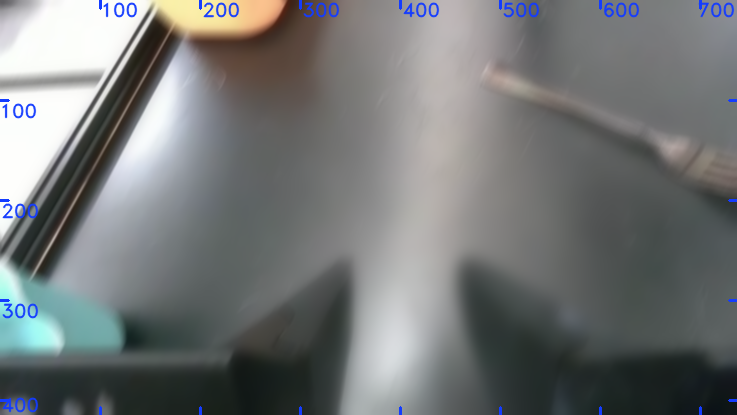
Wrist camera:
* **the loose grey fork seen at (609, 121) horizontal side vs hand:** right
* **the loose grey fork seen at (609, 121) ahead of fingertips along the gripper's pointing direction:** 13.2 cm
